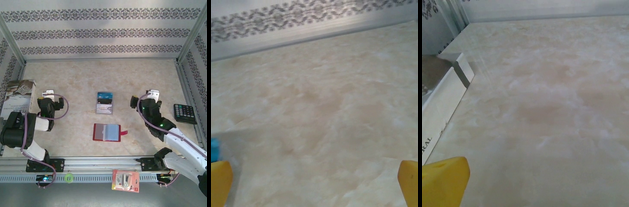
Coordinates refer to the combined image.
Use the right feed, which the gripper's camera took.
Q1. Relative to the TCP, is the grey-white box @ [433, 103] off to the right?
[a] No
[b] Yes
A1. [a]

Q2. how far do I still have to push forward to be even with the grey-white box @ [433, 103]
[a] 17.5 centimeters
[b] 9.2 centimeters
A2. [b]

